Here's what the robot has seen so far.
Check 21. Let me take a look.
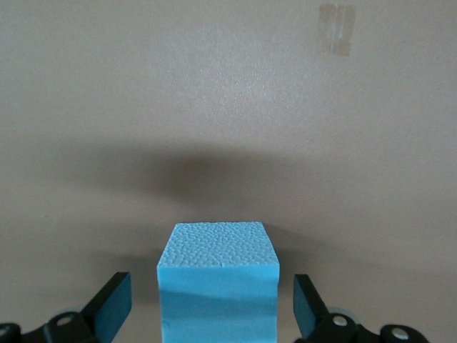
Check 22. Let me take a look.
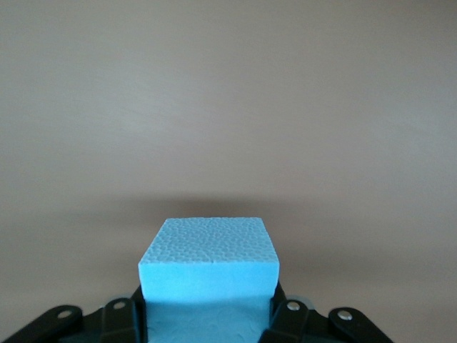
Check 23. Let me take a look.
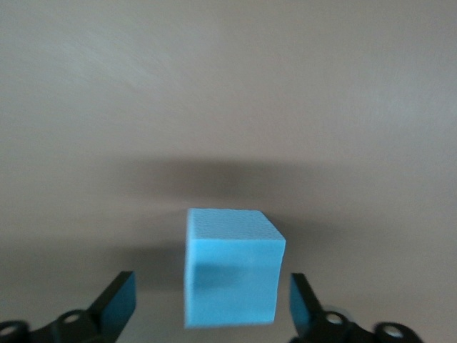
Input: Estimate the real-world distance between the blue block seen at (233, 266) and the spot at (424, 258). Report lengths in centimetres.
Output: 21.1
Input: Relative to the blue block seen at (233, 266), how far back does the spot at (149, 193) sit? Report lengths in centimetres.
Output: 5.3
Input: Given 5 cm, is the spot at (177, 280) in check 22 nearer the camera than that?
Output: no
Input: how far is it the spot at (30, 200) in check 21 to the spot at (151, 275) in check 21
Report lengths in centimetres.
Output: 8.9
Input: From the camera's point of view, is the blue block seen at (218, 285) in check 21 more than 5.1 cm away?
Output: yes
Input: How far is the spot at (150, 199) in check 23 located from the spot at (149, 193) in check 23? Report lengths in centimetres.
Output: 0.5
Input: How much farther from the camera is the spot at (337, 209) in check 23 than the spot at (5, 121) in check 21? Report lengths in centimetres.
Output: 7.2
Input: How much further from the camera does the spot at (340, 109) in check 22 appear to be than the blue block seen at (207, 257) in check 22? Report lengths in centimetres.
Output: 18.6
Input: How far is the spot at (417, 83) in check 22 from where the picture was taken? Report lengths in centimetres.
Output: 31.7
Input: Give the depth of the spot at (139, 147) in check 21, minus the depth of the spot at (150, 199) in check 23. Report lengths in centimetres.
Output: -4.4
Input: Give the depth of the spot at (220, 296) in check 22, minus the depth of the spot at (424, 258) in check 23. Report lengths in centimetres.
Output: -13.5
